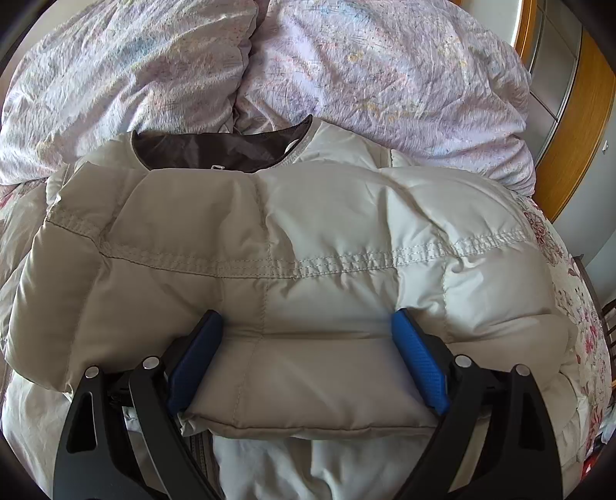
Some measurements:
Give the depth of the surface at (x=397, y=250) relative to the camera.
It's 116 mm away.
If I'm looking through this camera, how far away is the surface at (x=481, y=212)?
Depth: 111 mm.
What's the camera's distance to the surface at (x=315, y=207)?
Somewhere near 127 mm.
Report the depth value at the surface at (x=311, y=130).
I'd say 218 mm.
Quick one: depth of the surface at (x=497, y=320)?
Looks like 89 mm.
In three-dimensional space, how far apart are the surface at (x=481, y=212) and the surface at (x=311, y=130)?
Straight line: 176 mm.
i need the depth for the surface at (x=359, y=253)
116 mm from the camera.
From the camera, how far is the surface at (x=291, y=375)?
That's 91 mm.
